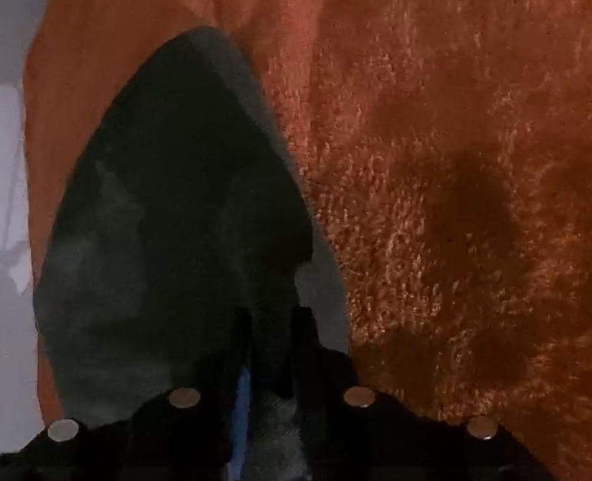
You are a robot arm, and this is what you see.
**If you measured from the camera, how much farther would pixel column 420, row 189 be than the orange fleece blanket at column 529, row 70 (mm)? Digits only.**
29

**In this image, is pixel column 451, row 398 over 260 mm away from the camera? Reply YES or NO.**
NO

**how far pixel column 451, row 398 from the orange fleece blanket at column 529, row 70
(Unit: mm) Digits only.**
100

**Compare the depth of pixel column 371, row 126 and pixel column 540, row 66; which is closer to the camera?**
pixel column 540, row 66

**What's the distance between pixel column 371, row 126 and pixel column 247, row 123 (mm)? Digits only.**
55

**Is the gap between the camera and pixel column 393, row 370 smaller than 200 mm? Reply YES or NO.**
YES

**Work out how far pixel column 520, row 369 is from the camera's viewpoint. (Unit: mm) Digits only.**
95

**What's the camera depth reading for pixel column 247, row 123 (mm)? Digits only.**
161

